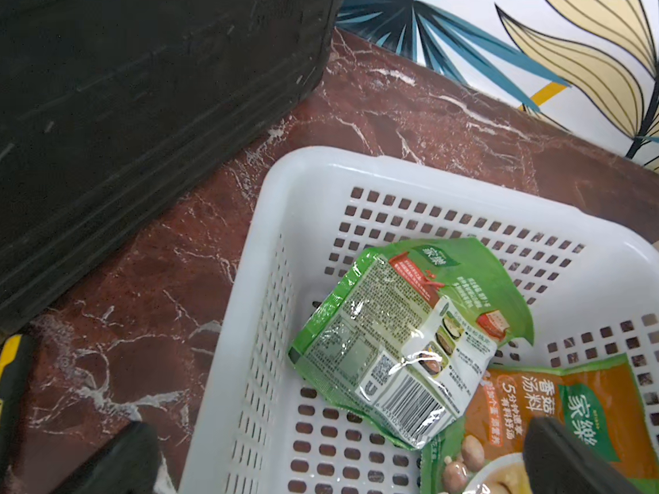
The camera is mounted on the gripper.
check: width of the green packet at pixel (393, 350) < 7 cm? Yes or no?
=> no
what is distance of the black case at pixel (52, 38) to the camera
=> Roughly 14.2 cm from the viewpoint.
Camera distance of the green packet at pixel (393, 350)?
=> Estimated at 24.6 cm.
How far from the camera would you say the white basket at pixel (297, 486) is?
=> It's roughly 22.3 cm from the lens.
